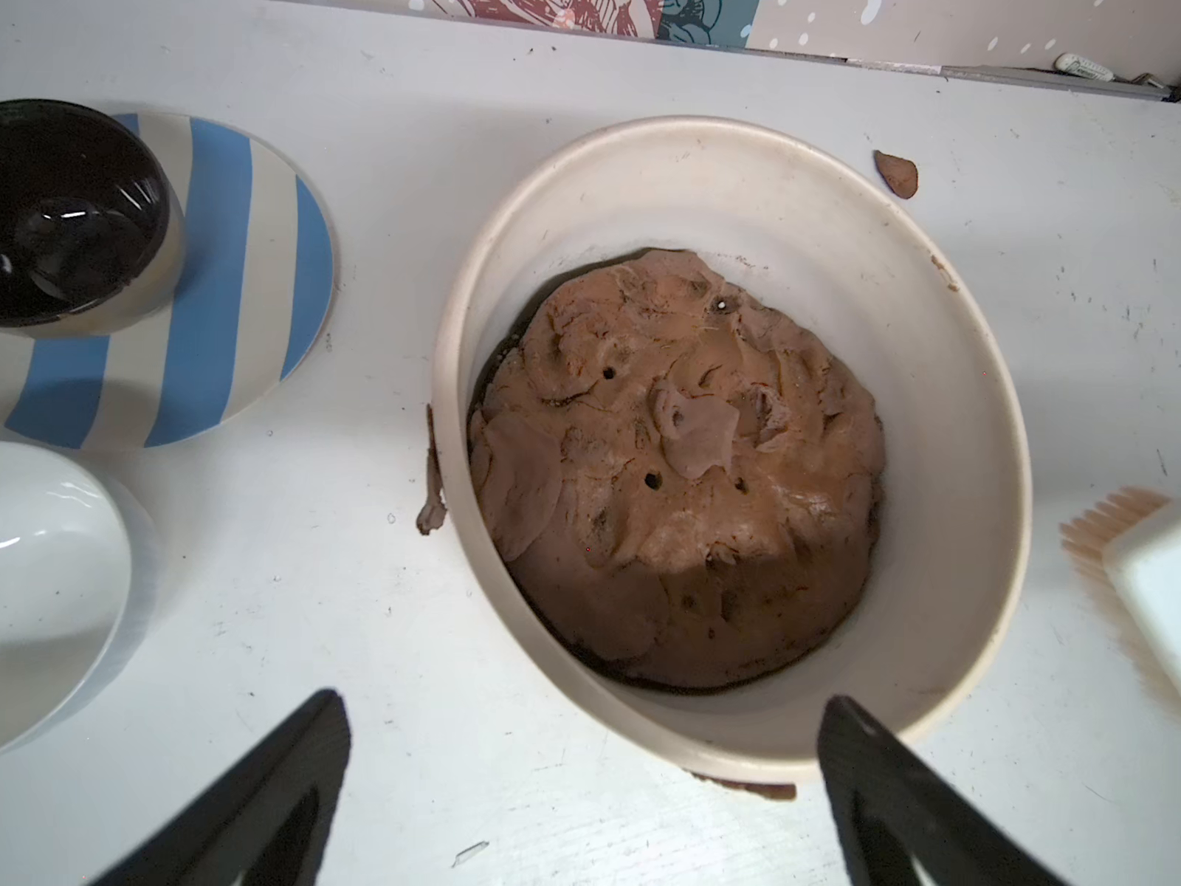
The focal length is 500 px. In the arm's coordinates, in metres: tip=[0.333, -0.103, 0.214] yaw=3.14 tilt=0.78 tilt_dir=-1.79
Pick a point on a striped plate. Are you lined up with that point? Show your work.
Striped plate: at (131, 389)
Going straight down, the gripper lands at: (562, 685)
Error right in the picture ≈ -0.214 m
Error up in the picture ≈ 0.123 m
Picture right, in the arm's axes = (cos(yaw), sin(yaw)) = (cos(3.14), sin(3.14)) = (-1.000, 0.002)
Picture up, in the arm's axes = (-sin(yaw), cos(yaw)) = (-0.002, -1.000)
Move = error right × picture right + error up × picture up = -0.214 × (-1.000, 0.002) + 0.123 × (-0.002, -1.000) = (0.214, -0.123) m
Goal = tip + move = (0.333, -0.103) + (0.214, -0.123) = (0.547, -0.226) m
Length of the move = √(0.214² + (-0.123)²) = 0.247 m
Lined up (within 0.02 m)? 0.247 ≥ 0.02, so no
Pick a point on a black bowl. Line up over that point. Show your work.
Black bowl: at (28, 195)
Going straight down, the gripper lands at: (562, 685)
Error right in the picture ≈ -0.258 m
Error up in the picture ≈ 0.205 m
Picture right, in the arm's axes = (cos(yaw), sin(yaw)) = (cos(3.14), sin(3.14)) = (-1.000, 0.002)
Picture up, in the arm's axes = (-sin(yaw), cos(yaw)) = (-0.002, -1.000)
Move = error right × picture right + error up × picture up = -0.258 × (-1.000, 0.002) + 0.205 × (-0.002, -1.000) = (0.258, -0.206) m
Goal = tip + move = (0.333, -0.103) + (0.258, -0.206) = (0.591, -0.309) m
Length of the move = √(0.258² + (-0.206)²) = 0.330 m
Lined up before the move (within 0.02 m)? 0.330 ≥ 0.02, so no
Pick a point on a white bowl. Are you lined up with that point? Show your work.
White bowl: at (722, 189)
Going straight down, the gripper lands at: (562, 685)
Error right in the picture ≈ 0.070 m
Error up in the picture ≈ 0.171 m
Picture right, in the arm's axes = (cos(yaw), sin(yaw)) = (cos(3.14), sin(3.14)) = (-1.000, 0.002)
Picture up, in the arm's axes = (-sin(yaw), cos(yaw)) = (-0.002, -1.000)
Move = error right × picture right + error up × picture up = 0.070 × (-1.000, 0.002) + 0.171 × (-0.002, -1.000) = (-0.070, -0.171) m
Goal = tip + move = (0.333, -0.103) + (-0.070, -0.171) = (0.263, -0.274) m
Length of the move = √((-0.070)² + (-0.171)²) = 0.185 m
Lined up (within 0.02 m)? 0.185 ≥ 0.02, so no
